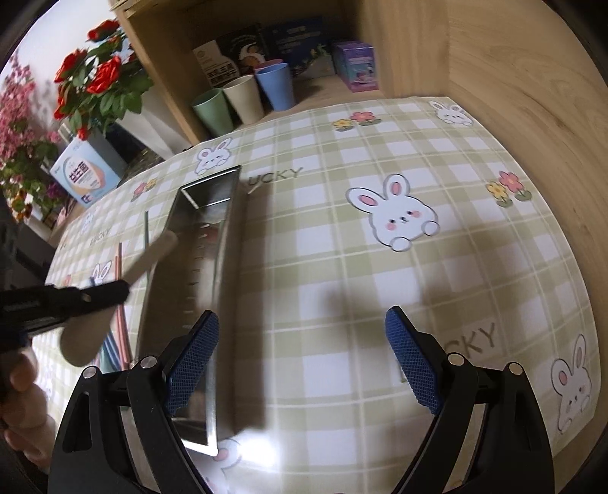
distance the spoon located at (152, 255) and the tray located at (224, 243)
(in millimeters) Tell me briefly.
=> About 65 mm.
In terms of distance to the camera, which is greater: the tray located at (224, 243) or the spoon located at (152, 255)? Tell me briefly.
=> The tray is further.
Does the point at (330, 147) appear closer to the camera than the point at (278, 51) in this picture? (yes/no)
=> Yes
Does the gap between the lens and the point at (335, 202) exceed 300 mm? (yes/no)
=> No
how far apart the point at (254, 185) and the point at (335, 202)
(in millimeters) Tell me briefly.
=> Estimated: 115 mm.
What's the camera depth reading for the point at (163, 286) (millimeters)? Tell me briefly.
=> I'd say 218 mm.
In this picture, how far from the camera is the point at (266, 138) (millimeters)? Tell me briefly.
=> Close to 359 mm.
